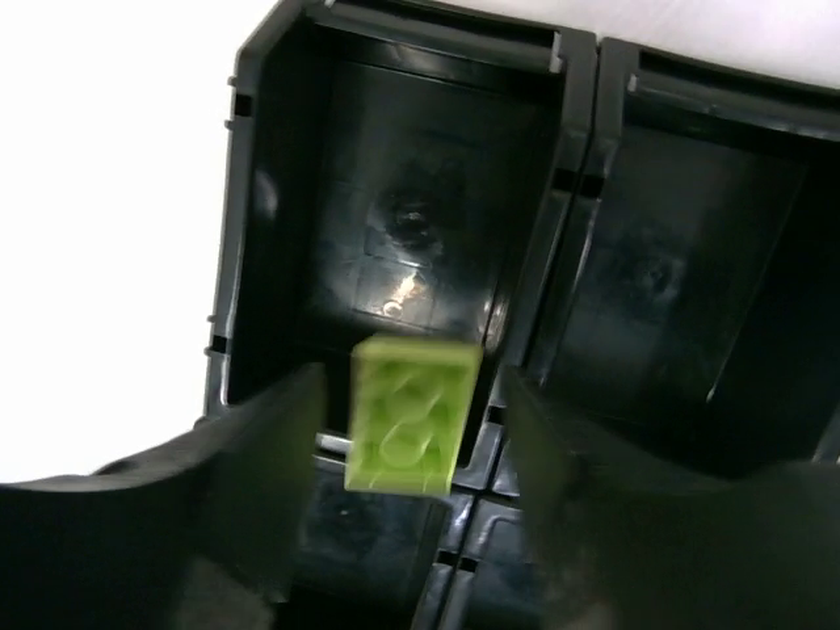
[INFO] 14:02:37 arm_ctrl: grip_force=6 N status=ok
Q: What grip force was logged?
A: 6 N
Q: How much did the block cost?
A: I can't tell from the photo.
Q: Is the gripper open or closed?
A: It is closed on the green block.
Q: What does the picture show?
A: A gripper's dark fingers are around a light green block, above black plastic bins on a white surface.
